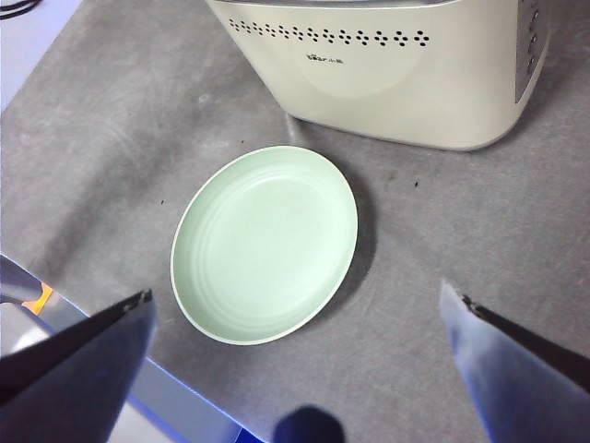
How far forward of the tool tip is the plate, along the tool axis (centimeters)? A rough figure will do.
26 centimeters.

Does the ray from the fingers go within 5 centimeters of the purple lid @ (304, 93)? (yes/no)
Can't see any purple lid.

